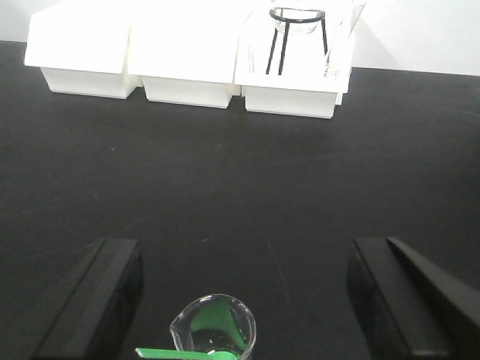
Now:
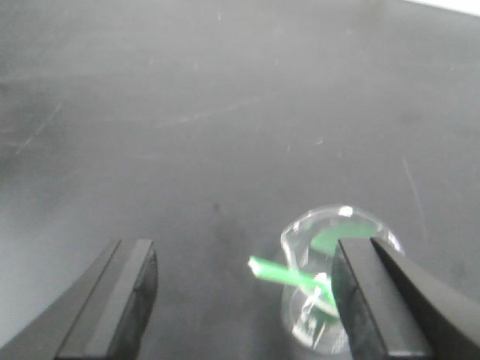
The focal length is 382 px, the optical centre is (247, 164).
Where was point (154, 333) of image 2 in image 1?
out of view
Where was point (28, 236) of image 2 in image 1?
out of view
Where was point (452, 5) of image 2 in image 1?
[292, 112]
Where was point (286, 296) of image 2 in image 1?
out of view
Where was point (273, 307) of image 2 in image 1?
out of view
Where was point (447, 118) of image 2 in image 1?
[296, 202]
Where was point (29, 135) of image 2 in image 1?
out of view
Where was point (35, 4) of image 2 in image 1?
out of view
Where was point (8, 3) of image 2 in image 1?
out of view
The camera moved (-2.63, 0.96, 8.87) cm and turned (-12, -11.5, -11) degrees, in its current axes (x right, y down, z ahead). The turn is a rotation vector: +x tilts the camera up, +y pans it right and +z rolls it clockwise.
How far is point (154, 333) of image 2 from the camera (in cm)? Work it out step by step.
Match in image 1: out of view, so can't triangulate
Depth by eye ~ 19.5 cm
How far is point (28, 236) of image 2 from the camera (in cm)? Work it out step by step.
Match in image 1: out of view, so can't triangulate
Depth by eye ~ 23.0 cm
